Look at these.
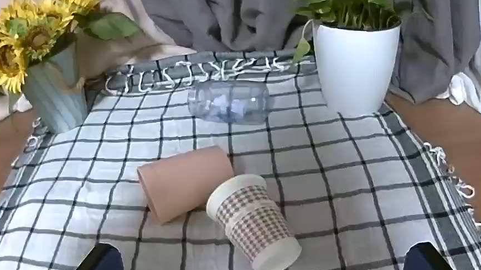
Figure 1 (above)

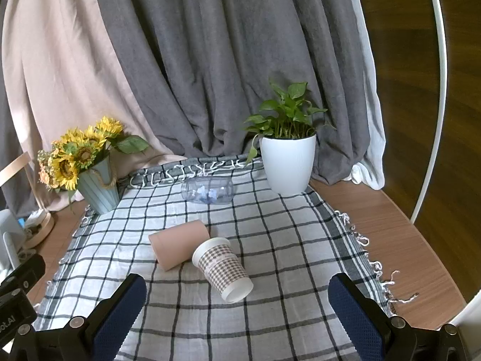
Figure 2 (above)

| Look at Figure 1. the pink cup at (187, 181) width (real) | 6.6cm. |
